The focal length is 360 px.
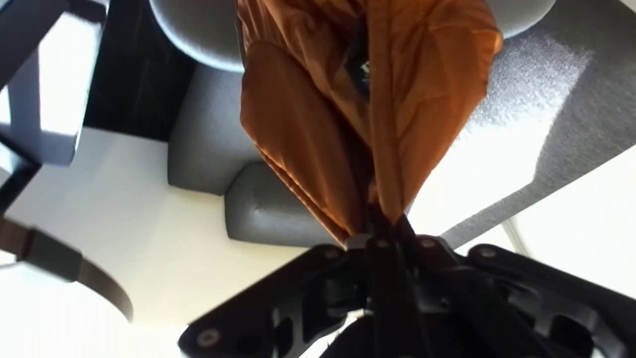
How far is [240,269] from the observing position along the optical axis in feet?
3.627

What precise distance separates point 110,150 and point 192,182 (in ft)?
0.809

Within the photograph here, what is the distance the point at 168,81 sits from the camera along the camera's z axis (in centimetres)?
106.3

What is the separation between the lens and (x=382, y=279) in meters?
0.100

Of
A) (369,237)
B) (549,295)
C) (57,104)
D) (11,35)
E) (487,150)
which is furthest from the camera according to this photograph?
(487,150)

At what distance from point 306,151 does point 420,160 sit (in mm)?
55

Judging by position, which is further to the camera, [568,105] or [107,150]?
[107,150]

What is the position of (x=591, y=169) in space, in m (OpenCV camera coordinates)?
(0.725, -0.032, 0.978)

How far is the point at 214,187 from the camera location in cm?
117.5

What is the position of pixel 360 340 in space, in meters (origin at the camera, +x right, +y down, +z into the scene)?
(0.010, 0.038, 0.086)

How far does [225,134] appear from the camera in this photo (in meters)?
1.002

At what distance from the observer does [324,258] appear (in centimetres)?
11.7

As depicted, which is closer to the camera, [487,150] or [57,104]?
[57,104]

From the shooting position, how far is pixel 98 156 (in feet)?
3.442

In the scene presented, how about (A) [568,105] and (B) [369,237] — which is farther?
(A) [568,105]

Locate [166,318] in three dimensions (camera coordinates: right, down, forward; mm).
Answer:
(-402, 359, 955)

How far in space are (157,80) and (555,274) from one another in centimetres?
113.4

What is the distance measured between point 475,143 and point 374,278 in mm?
990

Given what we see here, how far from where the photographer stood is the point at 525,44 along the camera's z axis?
2.825ft

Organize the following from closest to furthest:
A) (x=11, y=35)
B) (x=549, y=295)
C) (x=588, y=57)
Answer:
1. (x=549, y=295)
2. (x=11, y=35)
3. (x=588, y=57)

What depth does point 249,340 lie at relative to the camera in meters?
0.087

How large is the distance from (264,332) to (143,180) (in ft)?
3.700

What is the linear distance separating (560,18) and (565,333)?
981 mm
